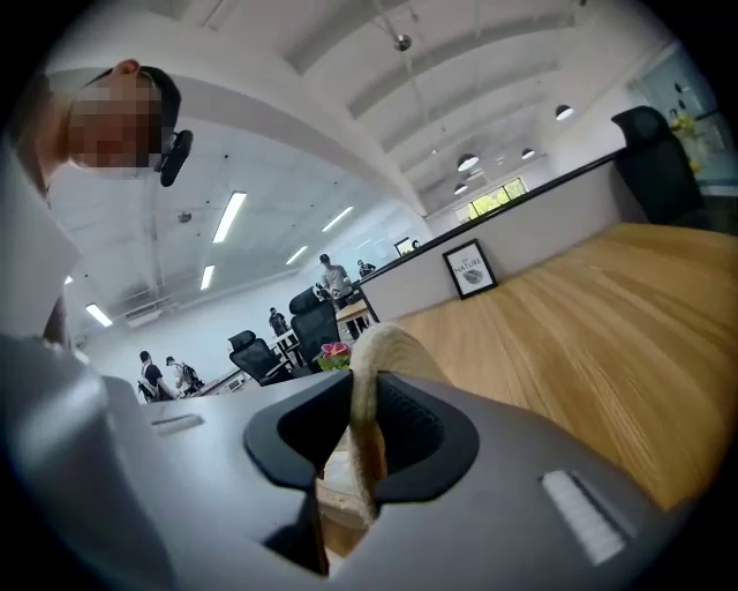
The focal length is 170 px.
Could you work out the distance between point (431, 142) and point (398, 136)? (Unit: metres) Tell me briefly. I get 1.24 m.
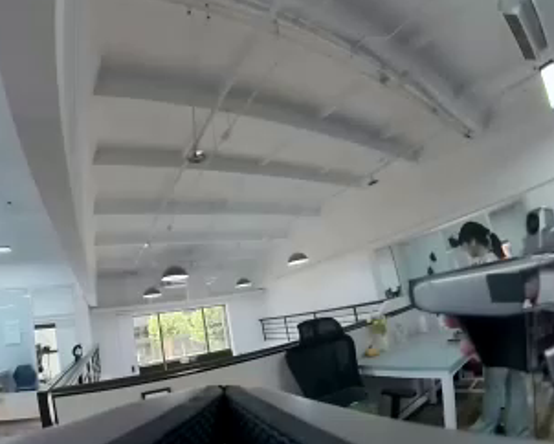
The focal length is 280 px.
Could you work out the distance between point (452, 342) and point (43, 347)? (Unit: metres) Tell me briefly. I get 6.70 m.
